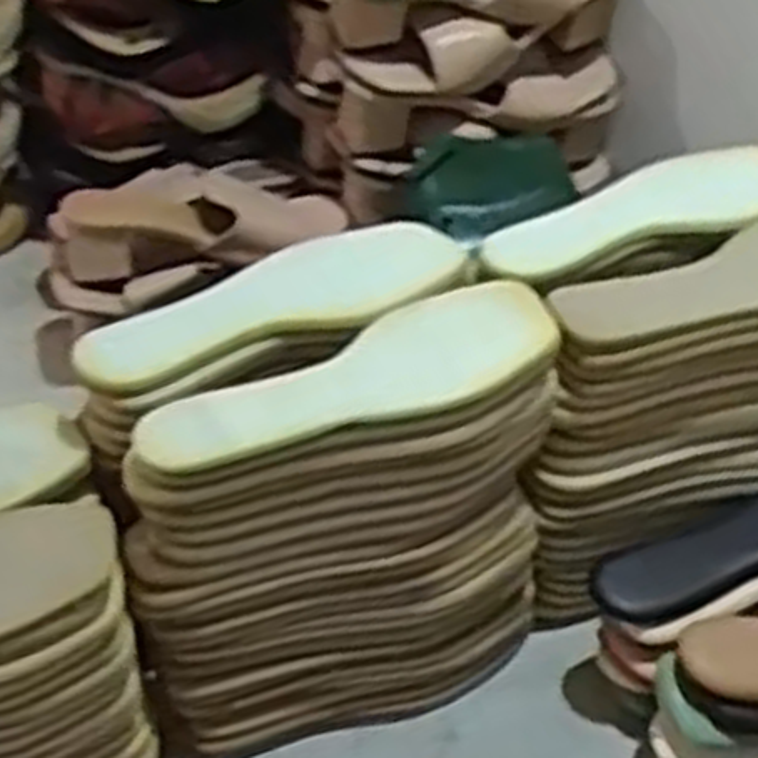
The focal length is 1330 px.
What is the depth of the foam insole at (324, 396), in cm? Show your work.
Endpoints: (137, 460), (546, 308)
Actual size ≈ 23.5 cm
Size in the image = √((546 − 137)² + (460 − 308)²) = 436 px
Depth = focal length × actual size ÷ size in the image = 1330 × 23.5 ÷ 436 = 71.7 cm
